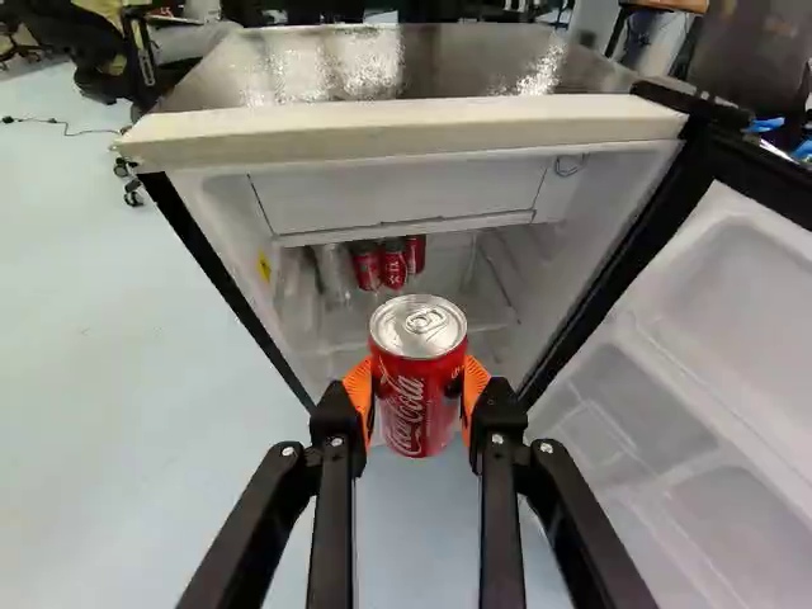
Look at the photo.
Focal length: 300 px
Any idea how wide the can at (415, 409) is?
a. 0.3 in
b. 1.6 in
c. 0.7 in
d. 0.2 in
b.

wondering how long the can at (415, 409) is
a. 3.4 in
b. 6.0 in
a.

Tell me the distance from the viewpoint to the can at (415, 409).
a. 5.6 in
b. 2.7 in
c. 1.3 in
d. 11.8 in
a.

